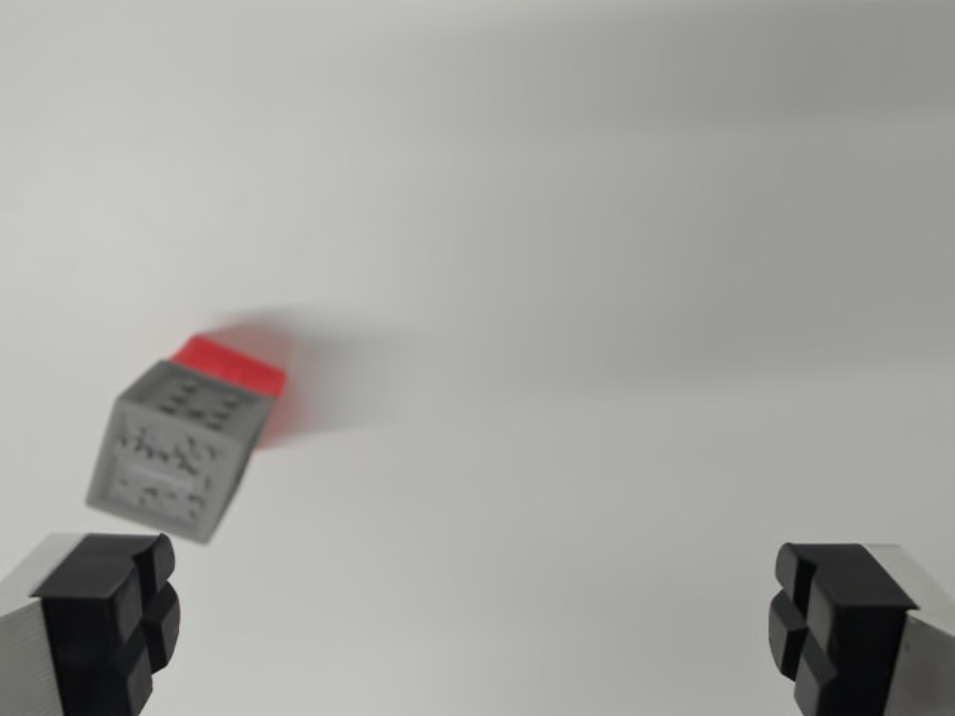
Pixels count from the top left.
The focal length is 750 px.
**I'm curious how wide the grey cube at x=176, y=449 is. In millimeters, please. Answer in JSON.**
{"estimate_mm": 58}

